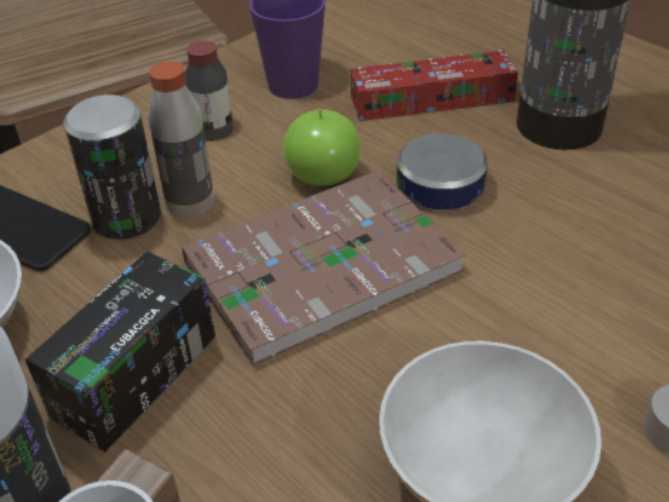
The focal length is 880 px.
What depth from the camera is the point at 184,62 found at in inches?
58.98

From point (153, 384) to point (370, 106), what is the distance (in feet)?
1.338

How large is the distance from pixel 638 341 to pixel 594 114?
0.264m

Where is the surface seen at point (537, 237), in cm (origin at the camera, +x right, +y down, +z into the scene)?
(18.3, -1.2, 79.9)

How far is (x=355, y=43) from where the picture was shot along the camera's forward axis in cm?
106.3

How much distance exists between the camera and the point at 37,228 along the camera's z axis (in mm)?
815

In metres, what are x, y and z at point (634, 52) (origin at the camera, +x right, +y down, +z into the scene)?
(0.348, -0.231, 1.027)

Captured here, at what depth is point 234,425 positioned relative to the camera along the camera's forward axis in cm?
65.7

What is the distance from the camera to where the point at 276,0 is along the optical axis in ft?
3.156

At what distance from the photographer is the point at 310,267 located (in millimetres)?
752

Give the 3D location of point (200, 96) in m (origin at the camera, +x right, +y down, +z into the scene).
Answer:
(-0.136, -0.157, 0.886)

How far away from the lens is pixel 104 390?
0.613 meters

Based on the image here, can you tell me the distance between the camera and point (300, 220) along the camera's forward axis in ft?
2.614

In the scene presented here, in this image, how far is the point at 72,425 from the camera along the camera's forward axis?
2.121ft

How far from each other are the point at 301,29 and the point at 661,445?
53.4 centimetres
